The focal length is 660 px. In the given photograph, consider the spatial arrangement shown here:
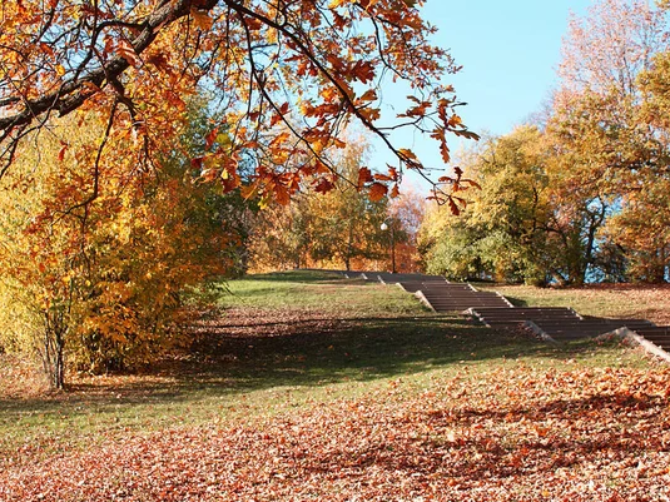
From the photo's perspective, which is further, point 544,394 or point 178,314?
point 178,314

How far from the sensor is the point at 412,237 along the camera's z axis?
4877cm

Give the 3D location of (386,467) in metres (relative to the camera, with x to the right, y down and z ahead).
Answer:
(0.47, 1.98, 6.03)

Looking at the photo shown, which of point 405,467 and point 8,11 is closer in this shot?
point 405,467

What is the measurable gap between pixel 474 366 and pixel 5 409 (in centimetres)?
835

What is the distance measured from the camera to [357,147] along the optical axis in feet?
128

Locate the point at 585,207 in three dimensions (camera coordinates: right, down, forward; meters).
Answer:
(9.81, -1.72, 25.78)

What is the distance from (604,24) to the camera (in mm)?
28744

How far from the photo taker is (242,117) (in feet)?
13.8

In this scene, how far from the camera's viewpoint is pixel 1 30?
6744 mm

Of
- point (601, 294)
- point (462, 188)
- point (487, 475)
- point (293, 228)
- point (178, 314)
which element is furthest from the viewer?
point (293, 228)

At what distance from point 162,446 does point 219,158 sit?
18.3 ft

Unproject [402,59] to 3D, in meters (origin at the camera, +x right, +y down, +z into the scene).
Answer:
(0.96, -2.73, 9.41)

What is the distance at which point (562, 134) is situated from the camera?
16.9 m

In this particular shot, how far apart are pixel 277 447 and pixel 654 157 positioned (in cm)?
1221

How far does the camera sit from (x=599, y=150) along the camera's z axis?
1553 centimetres

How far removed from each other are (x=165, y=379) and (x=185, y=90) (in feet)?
28.3

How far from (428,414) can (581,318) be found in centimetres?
1253

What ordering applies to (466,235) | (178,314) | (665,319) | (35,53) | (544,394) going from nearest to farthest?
(35,53) → (544,394) → (178,314) → (665,319) → (466,235)

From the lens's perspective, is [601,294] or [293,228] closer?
[601,294]

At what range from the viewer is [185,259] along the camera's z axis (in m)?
13.6

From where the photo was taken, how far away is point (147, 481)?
6.34m

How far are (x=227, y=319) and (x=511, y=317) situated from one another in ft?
28.4
